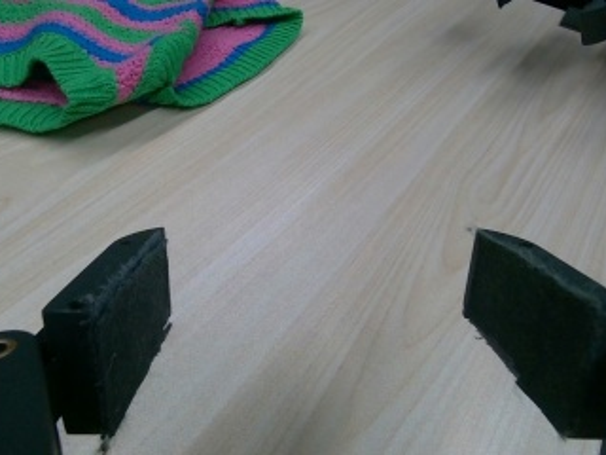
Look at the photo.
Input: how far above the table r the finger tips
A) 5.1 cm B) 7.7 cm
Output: A
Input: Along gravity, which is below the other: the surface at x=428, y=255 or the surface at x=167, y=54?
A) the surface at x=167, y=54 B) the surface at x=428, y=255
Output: B
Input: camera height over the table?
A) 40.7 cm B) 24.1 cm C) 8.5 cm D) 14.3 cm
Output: D
